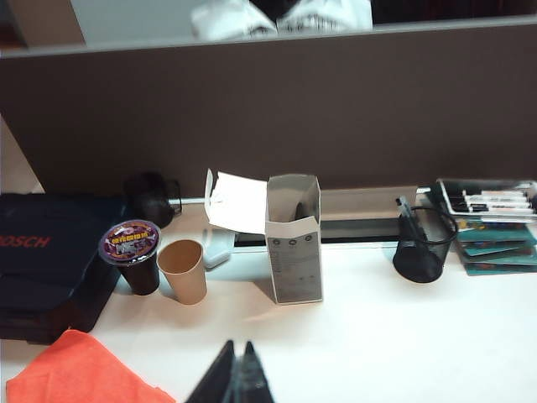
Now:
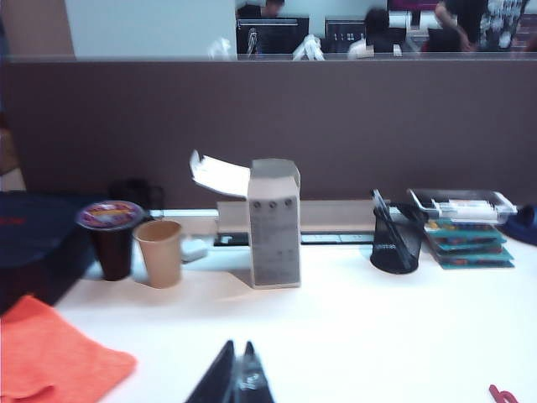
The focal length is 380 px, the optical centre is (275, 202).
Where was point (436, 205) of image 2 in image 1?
[467, 200]
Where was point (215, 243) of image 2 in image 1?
[236, 243]
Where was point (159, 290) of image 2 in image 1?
[188, 306]
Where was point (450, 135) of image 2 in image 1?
[489, 118]
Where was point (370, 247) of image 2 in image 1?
[393, 245]
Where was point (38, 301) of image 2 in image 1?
[78, 331]
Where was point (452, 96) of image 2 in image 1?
[497, 78]
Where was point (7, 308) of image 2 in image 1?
[51, 338]
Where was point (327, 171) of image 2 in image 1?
[350, 159]
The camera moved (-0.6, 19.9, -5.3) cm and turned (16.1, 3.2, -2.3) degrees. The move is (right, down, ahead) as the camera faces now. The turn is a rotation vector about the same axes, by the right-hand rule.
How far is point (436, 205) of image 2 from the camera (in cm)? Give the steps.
Match in image 1: (467, 200)
Lens distortion: small
Without the rotation = (467, 200) rotated by (-16.1, -3.2, 2.3) degrees = (446, 316)
Disparity in y = 316 - 205 = 111 px
Pixels from centre = 316 - 202 = 114 px
Depth = (focal length · move down - pixels from centre · move ahead) / disparity = (380 · 19.9 - 114 · (-5.3)) / 111 = (7562 - (-604.2)) / 111 = 8166.2 / 111 = 73.6 cm
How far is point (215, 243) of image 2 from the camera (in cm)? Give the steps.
Match in image 1: (236, 243)
Lens distortion: small
Without the rotation = (236, 243) rotated by (-16.1, -3.2, 2.3) degrees = (207, 356)
Disparity in y = 356 - 243 = 113 px
Pixels from centre = 356 - 202 = 154 px
Depth = (focal length · move down - pixels from centre · move ahead) / disparity = (380 · 19.9 - 154 · (-5.3)) / 113 = (7562 - (-816.2)) / 113 = 8378.2 / 113 = 74.1 cm
